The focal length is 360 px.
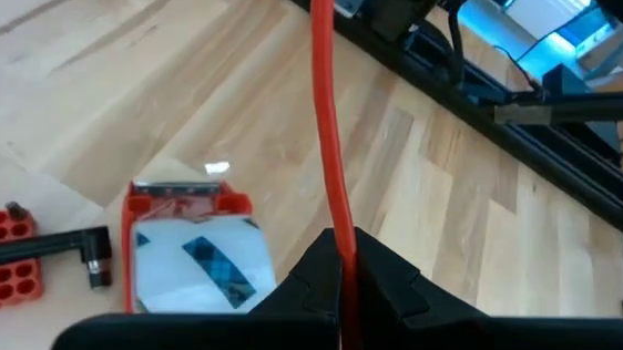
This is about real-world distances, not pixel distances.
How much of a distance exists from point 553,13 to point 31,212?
3.052m

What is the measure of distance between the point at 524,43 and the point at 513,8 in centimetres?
26.5

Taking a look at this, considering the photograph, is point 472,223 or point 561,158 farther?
point 561,158

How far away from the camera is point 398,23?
349mm

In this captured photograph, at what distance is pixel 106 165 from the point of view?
218 millimetres

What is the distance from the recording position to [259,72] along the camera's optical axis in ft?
1.001

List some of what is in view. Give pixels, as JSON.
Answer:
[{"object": "red wire", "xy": [323, 113]}]

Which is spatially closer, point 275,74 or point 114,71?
point 114,71

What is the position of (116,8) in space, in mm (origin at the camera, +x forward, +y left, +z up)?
(277, 152, 130)

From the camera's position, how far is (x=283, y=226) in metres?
0.247

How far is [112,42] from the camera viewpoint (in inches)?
10.28

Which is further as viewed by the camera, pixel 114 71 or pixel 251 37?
pixel 251 37

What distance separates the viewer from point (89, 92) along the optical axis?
0.772 ft

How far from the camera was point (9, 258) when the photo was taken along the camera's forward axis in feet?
0.533

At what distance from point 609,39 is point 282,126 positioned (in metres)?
3.047

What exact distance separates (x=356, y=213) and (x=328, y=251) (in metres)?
0.195

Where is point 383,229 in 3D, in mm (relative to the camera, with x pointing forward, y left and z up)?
(280, -55, -43)

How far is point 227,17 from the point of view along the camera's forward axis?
0.322 metres
